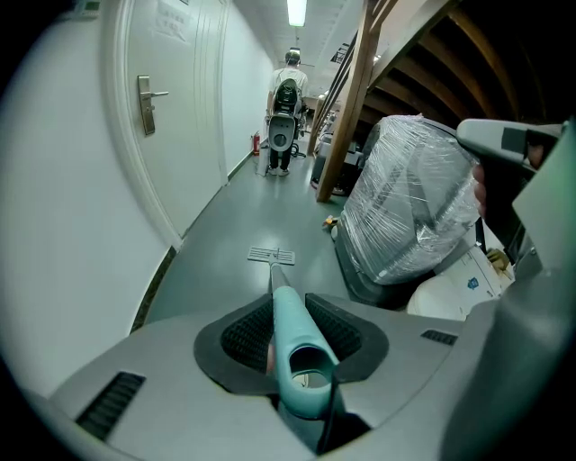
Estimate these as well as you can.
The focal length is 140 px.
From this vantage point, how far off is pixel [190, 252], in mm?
about 1059 millimeters

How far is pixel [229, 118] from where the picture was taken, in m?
about 1.503 meters

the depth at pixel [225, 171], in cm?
about 174.7 centimeters

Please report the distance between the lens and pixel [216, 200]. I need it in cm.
about 162.3 centimeters

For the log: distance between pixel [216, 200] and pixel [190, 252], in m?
about 0.813 meters

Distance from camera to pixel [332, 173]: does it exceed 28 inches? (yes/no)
yes

